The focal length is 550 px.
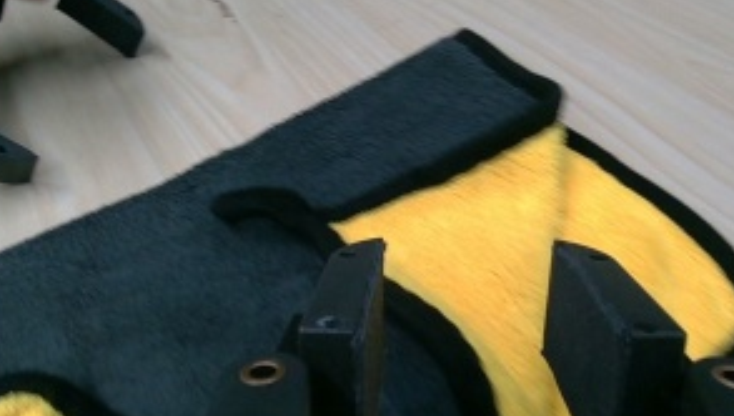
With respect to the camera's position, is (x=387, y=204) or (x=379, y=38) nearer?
(x=387, y=204)

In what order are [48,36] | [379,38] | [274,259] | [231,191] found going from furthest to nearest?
[48,36], [379,38], [231,191], [274,259]

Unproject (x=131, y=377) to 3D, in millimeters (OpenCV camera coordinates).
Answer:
(-73, 53, 173)

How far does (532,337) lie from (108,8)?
10.41 inches

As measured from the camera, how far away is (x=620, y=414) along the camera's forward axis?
0.070 m

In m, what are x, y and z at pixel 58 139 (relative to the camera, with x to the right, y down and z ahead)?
(-0.144, -0.032, 0.269)

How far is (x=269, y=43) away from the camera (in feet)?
0.984

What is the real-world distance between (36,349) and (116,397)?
37mm

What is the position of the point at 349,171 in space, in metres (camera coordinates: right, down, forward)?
(-0.006, -0.014, 0.220)

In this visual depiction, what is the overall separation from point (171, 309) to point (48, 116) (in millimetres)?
152

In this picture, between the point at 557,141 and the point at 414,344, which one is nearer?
the point at 414,344

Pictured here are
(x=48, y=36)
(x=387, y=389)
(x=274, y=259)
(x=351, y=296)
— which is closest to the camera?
(x=351, y=296)

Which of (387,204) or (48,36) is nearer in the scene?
(387,204)

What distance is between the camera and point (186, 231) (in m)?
0.210

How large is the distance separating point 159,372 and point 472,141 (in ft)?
0.453

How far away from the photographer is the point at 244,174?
0.224 metres

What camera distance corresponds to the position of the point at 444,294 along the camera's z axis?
0.582 feet

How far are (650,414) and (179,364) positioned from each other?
144mm

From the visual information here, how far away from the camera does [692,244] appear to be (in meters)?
0.184

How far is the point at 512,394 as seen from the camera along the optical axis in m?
0.144

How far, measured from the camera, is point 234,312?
0.605ft

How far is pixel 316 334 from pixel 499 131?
0.159 m

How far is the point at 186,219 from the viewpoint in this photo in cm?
21.4
